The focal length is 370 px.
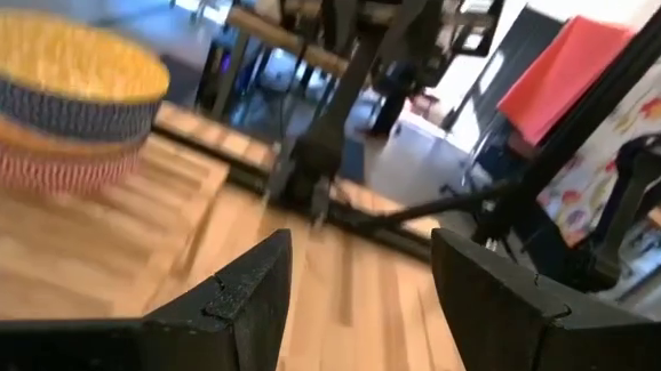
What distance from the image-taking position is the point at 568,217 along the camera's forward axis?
2489mm

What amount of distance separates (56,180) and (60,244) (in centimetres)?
5.0

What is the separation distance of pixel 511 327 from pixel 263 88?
3.318 meters

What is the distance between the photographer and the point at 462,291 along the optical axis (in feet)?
0.280

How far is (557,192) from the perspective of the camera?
2.707 m

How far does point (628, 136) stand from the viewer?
2422 mm

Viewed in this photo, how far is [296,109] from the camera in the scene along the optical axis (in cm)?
319.9

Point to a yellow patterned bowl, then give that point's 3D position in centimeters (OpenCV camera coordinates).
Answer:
(56,93), at (-15.7, -5.3, 20.8)

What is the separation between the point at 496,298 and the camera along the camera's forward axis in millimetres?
72

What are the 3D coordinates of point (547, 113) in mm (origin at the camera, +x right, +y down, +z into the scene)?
(1891, -629, 3206)

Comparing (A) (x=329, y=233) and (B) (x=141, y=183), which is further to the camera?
(A) (x=329, y=233)

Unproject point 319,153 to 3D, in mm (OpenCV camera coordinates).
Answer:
(-19, -57, 657)

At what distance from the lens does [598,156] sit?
2528 mm

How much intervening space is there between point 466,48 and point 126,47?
29.8 centimetres

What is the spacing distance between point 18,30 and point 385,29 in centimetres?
28.6

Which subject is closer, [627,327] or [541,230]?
[627,327]

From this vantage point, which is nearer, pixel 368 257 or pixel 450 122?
pixel 368 257

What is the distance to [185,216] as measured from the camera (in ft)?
1.133
